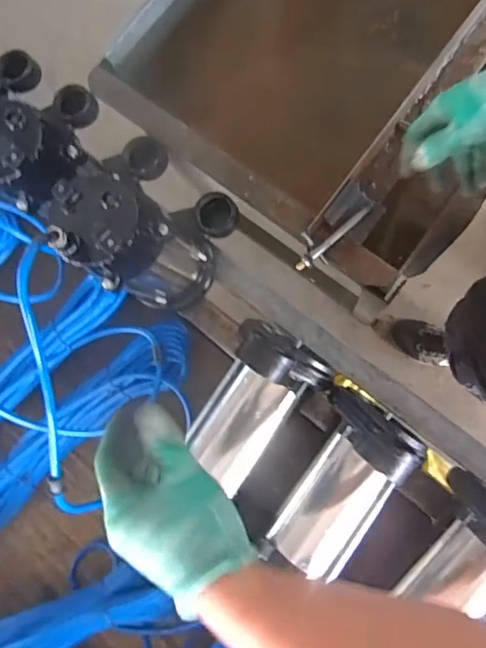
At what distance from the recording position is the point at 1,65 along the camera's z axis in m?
0.699

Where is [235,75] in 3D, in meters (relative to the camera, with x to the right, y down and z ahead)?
(-0.009, -0.472, 0.857)

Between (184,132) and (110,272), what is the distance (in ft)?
1.047

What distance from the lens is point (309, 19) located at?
2.628 feet

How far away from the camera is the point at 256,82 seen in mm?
865

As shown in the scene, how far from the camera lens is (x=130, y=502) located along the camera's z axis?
1.159ft

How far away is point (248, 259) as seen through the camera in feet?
4.535

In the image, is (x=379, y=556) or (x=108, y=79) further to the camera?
(x=108, y=79)

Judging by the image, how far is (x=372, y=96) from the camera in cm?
87.8

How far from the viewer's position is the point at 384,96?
2.870 feet

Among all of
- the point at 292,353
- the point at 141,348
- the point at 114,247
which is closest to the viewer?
the point at 114,247

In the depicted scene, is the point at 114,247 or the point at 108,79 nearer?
the point at 114,247

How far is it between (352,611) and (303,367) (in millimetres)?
234

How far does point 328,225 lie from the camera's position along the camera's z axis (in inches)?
24.15

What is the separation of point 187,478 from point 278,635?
0.355ft

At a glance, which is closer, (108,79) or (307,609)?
(307,609)

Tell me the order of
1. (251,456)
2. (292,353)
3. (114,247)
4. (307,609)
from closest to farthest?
(307,609)
(114,247)
(292,353)
(251,456)

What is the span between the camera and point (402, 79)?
0.854 meters

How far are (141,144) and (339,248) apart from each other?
0.298 metres

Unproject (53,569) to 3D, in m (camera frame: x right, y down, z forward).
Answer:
(-0.219, 0.282, 0.658)

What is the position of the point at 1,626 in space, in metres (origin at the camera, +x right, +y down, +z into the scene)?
(-0.253, 0.314, 0.605)

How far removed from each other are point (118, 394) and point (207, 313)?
0.145 metres

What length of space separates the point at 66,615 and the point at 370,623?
1.292 feet
